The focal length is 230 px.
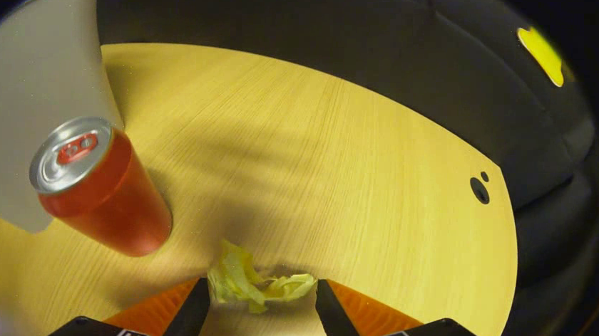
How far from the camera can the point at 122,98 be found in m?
0.25

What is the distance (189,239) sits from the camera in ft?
0.50

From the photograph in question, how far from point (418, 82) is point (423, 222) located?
0.26 metres

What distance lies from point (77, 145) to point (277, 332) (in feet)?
0.60

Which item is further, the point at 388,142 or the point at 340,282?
the point at 388,142

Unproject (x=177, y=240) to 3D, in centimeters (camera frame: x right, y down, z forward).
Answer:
(-9.4, 6.3, 15.0)

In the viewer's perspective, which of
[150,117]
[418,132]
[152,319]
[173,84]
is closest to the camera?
[152,319]

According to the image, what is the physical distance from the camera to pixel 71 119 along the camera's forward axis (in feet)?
0.35

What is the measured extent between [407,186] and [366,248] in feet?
0.35

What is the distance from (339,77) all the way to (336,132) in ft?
0.57

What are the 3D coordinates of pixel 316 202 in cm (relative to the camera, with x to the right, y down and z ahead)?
(1.6, 3.5, 20.3)

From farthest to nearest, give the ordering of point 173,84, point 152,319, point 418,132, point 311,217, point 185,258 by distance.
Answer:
1. point 418,132
2. point 173,84
3. point 311,217
4. point 185,258
5. point 152,319

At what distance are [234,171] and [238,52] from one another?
1.021ft

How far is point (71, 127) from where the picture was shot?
71 millimetres

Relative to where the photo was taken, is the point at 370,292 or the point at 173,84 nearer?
the point at 370,292

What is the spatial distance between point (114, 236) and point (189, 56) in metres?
0.39

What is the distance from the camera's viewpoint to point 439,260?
197mm

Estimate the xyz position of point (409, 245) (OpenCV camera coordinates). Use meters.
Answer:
(0.116, 0.082, 0.199)

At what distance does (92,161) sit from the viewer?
0.07 metres

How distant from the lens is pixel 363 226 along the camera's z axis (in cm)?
20.0

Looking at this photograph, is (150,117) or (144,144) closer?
(144,144)

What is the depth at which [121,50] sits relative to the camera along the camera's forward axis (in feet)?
1.24

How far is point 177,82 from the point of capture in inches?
11.14
